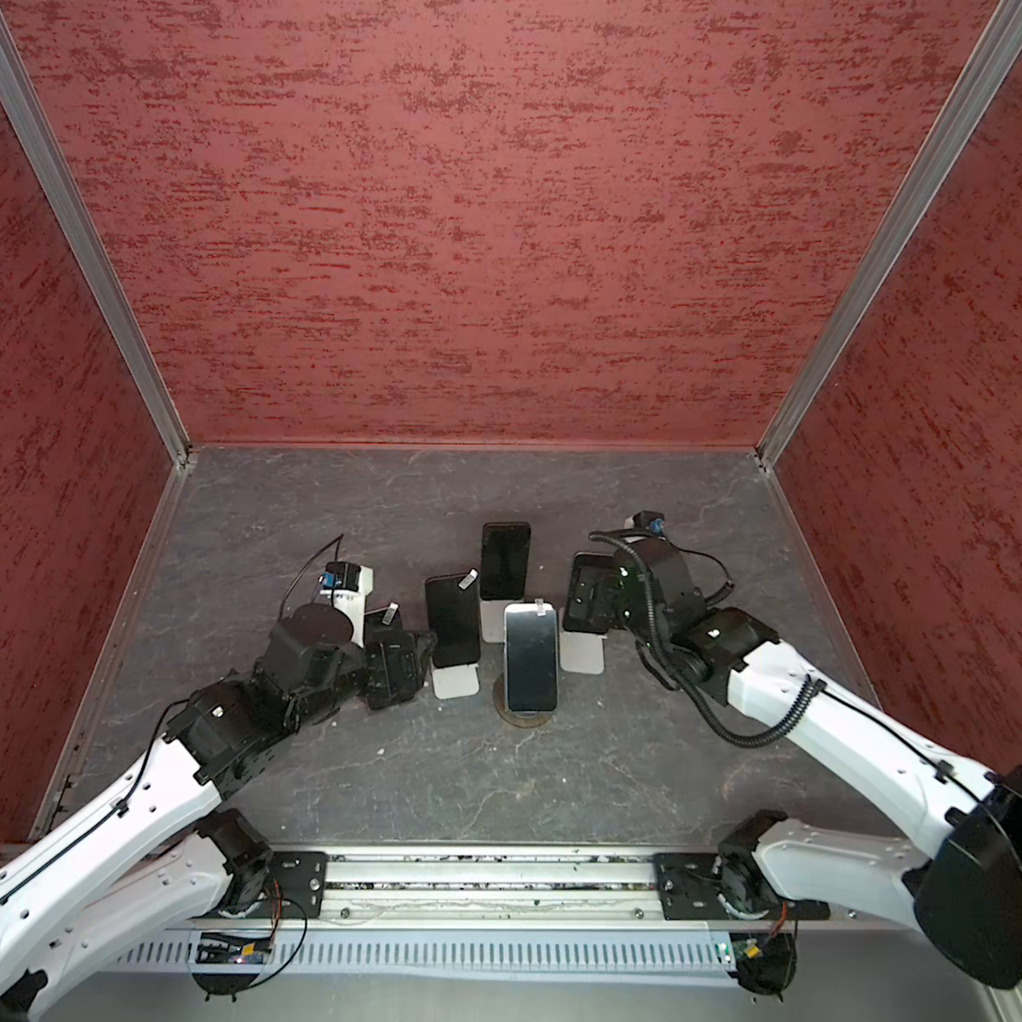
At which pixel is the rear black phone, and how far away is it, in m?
(504, 544), 1.073 m
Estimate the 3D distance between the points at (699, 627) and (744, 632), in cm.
4.0
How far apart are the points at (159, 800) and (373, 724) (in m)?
0.438
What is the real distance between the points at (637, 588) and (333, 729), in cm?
49.7
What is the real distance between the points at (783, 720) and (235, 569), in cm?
85.1
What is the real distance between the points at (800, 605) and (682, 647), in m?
0.560
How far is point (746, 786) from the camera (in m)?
0.843
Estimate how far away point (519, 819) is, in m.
0.809
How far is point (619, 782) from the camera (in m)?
0.840
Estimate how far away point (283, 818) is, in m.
0.808
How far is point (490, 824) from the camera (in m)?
0.804
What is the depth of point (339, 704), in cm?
61.6
